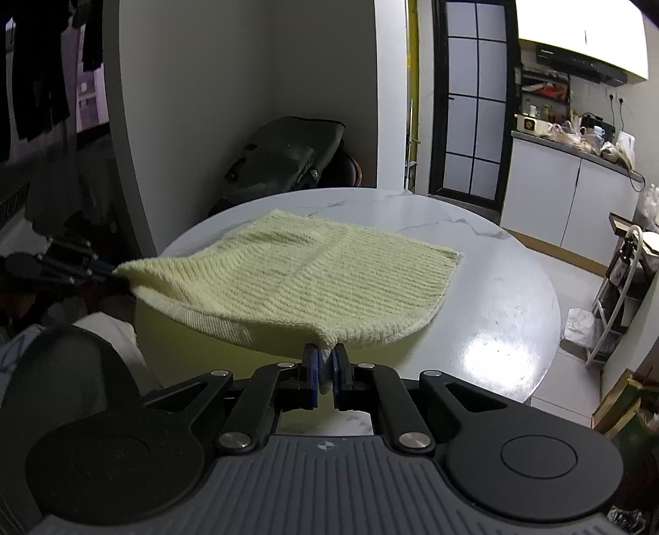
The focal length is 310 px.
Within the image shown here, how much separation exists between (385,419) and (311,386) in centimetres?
3.5

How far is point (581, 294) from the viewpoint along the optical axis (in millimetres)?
1394

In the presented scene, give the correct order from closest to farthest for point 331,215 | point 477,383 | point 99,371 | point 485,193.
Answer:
1. point 477,383
2. point 99,371
3. point 331,215
4. point 485,193

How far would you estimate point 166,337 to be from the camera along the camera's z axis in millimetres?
270

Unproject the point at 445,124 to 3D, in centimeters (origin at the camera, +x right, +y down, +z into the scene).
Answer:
(102.2, -132.8, 226.0)

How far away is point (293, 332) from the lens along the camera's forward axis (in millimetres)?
159

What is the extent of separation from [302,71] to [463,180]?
1990mm

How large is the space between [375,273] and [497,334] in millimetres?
155

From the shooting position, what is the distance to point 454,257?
1.264ft

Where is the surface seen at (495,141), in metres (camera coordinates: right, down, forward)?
(1.390, -1.132, 2.065)

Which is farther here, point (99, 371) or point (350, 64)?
point (350, 64)

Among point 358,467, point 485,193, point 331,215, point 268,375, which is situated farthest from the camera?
point 485,193

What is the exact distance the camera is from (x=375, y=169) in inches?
39.42

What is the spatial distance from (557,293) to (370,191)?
1.510 metres

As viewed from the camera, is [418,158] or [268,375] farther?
[418,158]

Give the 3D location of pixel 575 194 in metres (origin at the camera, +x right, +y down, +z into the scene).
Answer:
(1.605, -0.545, 1.434)

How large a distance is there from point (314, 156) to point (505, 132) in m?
1.984

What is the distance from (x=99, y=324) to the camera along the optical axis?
66.8cm

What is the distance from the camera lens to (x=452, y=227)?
18.91 inches

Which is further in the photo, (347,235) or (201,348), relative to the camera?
(347,235)

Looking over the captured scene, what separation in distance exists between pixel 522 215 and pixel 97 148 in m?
2.878

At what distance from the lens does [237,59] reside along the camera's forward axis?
874 millimetres

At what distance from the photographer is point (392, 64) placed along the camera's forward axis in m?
0.865
